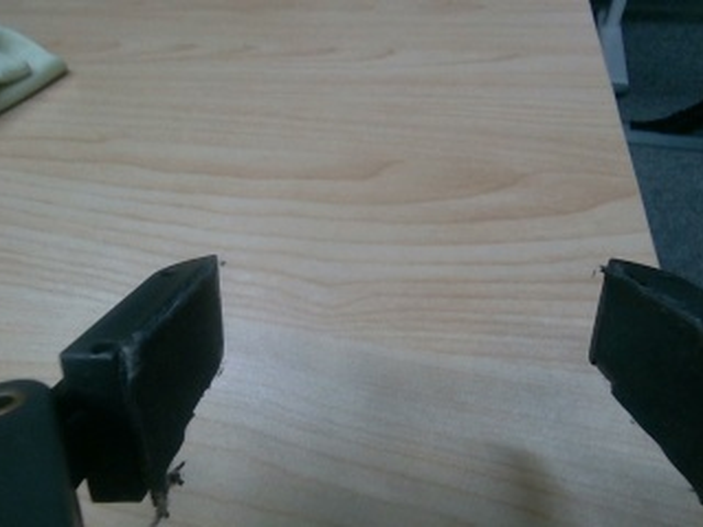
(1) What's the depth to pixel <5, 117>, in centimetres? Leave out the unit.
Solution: 24
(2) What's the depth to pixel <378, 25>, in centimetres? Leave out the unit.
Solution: 29
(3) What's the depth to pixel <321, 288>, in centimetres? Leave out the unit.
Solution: 16
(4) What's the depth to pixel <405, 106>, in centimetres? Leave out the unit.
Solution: 23
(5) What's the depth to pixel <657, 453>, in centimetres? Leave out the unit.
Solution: 12
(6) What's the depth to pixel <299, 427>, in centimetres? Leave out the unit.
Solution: 13
